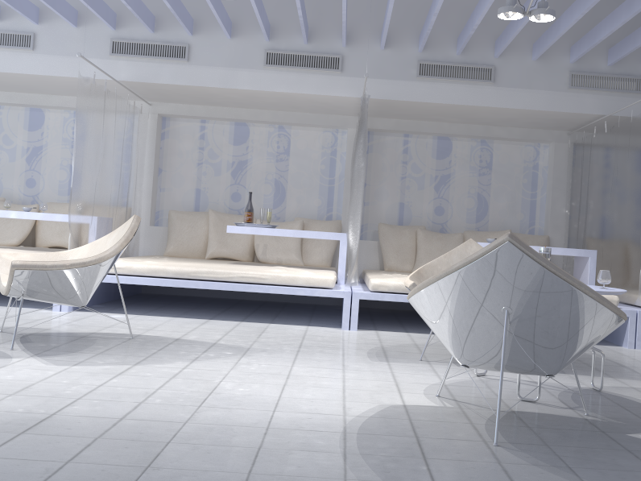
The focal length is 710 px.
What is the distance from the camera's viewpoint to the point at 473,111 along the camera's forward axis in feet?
22.2

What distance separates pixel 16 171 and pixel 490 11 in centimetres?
518

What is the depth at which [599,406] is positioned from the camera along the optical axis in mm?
3259

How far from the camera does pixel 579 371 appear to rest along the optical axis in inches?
166

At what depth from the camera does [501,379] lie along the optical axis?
2571mm

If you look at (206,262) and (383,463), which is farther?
(206,262)

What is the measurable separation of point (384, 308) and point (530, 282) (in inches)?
194

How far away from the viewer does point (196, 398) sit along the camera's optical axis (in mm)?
2970

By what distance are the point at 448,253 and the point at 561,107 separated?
2487 mm

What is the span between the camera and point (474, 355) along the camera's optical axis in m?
2.82

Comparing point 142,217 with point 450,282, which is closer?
point 450,282

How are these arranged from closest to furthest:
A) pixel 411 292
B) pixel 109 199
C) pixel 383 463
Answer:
1. pixel 383 463
2. pixel 411 292
3. pixel 109 199

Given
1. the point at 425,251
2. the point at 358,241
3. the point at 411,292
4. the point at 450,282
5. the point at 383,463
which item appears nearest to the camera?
the point at 383,463

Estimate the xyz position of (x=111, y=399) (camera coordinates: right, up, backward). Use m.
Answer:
(-0.82, -0.63, -2.88)

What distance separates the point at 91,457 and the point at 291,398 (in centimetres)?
107

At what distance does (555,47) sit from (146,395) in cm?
511

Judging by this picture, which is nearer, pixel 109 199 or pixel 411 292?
pixel 411 292

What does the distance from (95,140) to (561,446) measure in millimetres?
4751

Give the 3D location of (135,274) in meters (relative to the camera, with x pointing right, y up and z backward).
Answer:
(-1.42, -0.26, -5.57)

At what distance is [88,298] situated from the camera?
4.11m

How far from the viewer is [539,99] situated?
21.2ft

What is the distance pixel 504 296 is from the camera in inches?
103

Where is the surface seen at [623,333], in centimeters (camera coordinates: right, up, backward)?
(238, -73, -551)
